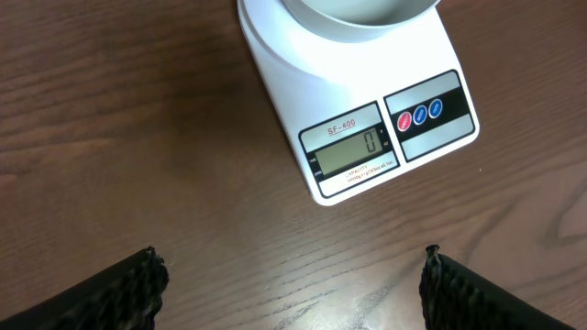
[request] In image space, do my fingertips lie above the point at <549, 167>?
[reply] No.
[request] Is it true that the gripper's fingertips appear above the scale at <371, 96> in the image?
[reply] No.
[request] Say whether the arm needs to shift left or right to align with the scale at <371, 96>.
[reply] Pretty sure it's right.
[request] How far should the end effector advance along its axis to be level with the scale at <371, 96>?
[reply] Close to 15.9 cm.
